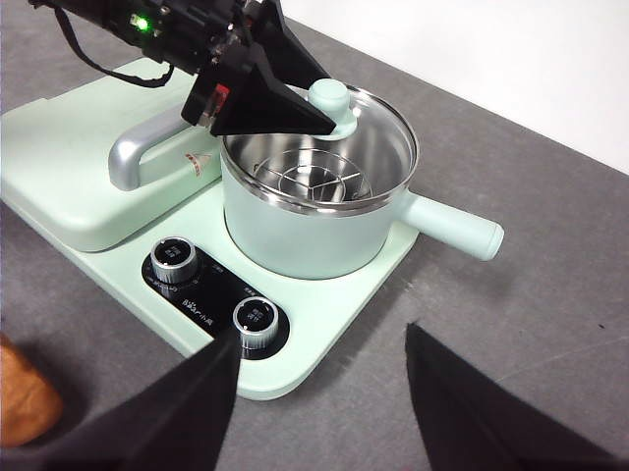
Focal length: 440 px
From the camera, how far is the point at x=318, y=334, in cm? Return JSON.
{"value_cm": 33.8}
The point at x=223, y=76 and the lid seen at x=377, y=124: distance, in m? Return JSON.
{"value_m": 0.148}
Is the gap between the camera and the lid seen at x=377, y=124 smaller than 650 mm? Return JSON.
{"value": true}
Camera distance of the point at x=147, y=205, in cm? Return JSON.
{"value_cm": 36.9}
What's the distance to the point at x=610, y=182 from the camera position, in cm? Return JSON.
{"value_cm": 60.7}
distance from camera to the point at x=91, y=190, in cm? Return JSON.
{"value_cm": 35.4}
